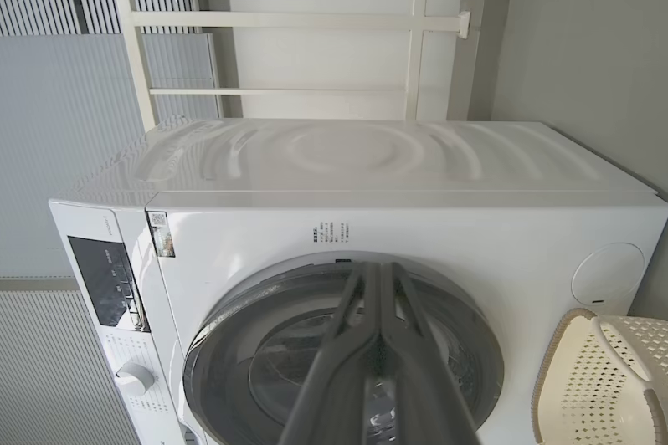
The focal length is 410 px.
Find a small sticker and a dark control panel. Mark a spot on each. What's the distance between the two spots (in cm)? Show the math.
Small sticker: at (161, 234), depth ≈ 49.1 cm
Dark control panel: at (108, 282), depth ≈ 53.3 cm
Offset in the image plane ≈ 11.3 cm
Depth offset = 53.3 - 49.1 = 4.2 cm
Straight-line distance = √(offset in the image plane² + depth offset²) = √(11.3² + 4.2²) = 12.1 cm
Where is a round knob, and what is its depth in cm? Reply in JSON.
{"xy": [134, 379], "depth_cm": 59.3}
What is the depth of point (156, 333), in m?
0.563
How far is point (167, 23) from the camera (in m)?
1.053
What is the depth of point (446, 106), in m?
1.247
